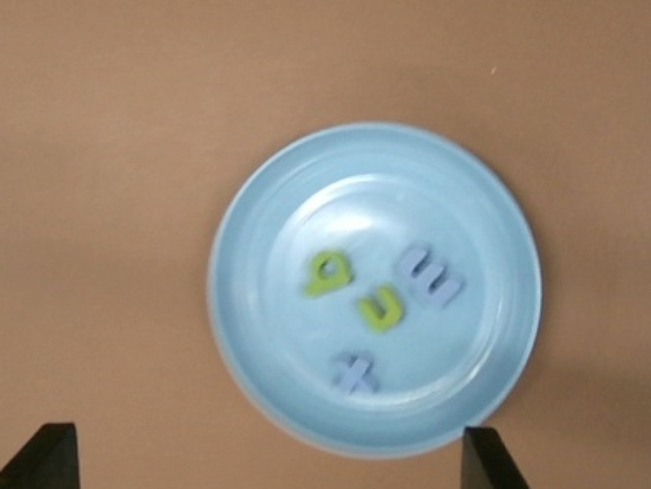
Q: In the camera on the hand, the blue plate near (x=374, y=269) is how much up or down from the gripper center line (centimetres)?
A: up by 0.8
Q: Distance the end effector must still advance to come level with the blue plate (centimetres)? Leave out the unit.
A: 24.6
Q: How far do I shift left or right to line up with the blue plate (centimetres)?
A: right by 5.0
